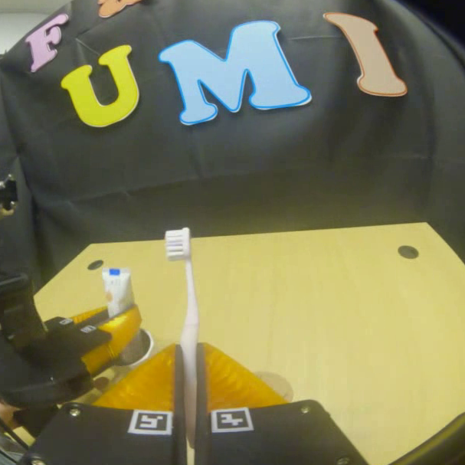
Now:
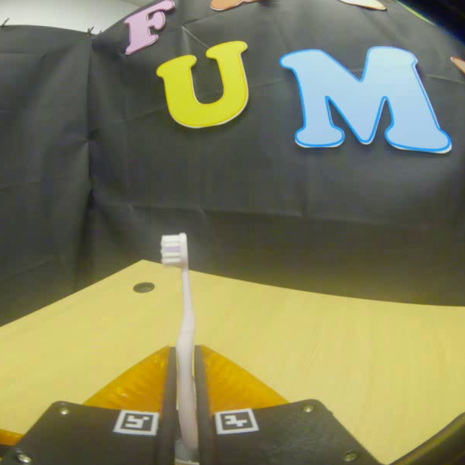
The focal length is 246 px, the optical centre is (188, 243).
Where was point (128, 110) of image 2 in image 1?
[45, 122]
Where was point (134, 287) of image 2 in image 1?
[88, 267]
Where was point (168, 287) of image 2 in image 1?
[114, 259]
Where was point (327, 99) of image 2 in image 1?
[199, 82]
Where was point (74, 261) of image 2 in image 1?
[36, 260]
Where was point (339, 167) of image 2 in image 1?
[219, 134]
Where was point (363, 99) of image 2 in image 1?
[228, 76]
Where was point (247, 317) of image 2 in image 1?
[173, 264]
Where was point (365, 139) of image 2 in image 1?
[234, 108]
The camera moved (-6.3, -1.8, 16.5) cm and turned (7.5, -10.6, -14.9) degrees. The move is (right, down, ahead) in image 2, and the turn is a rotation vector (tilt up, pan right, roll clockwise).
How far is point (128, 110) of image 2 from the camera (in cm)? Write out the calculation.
Same point in image 1: (45, 122)
Lens distortion: too large to triangulate
Depth by eye ≈ 74.8 cm
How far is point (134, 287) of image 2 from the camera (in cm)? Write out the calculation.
Same point in image 1: (88, 267)
Lens distortion: too large to triangulate
Depth by eye ≈ 60.7 cm
